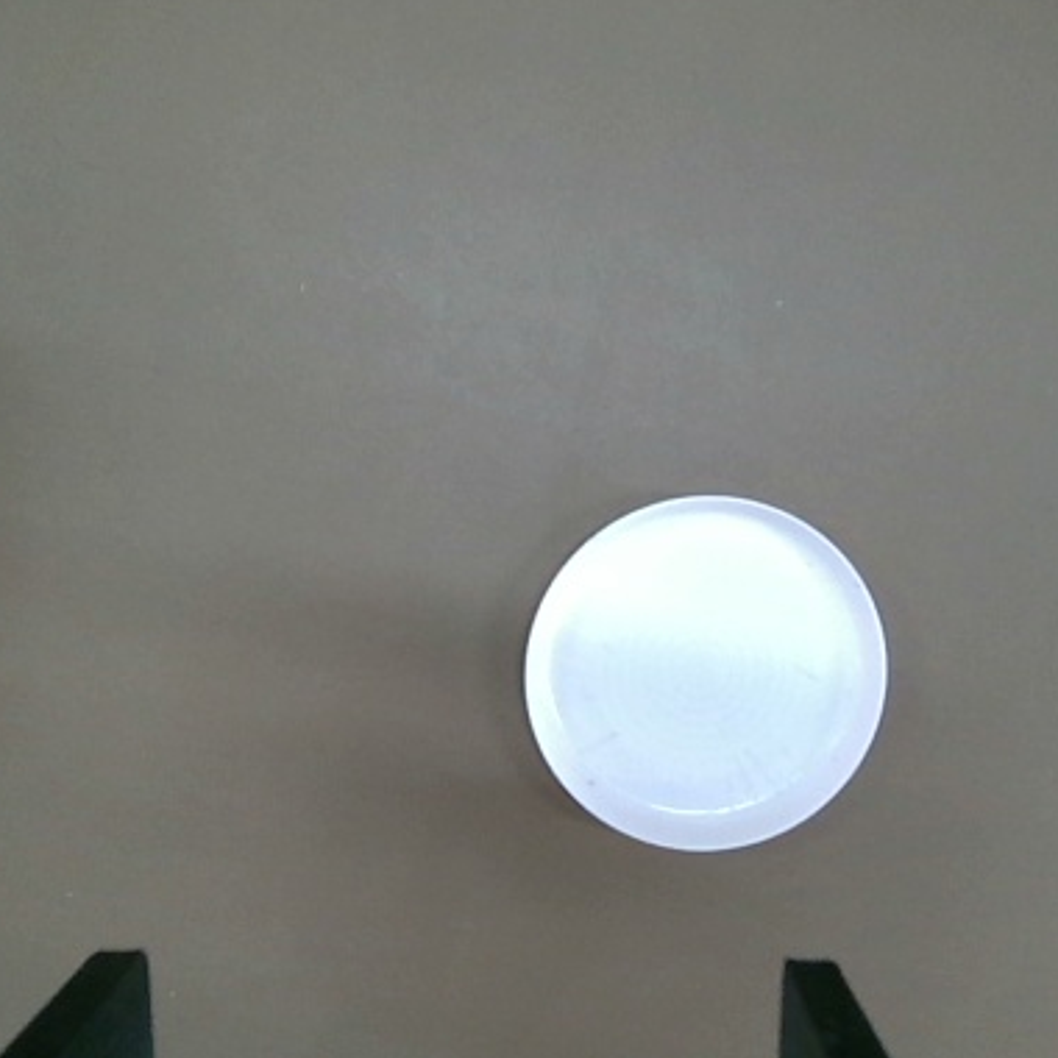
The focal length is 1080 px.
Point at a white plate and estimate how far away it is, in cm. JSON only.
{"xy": [703, 644], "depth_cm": 55.9}
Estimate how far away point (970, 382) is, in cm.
54.7
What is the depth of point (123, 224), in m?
0.54
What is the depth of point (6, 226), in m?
0.54
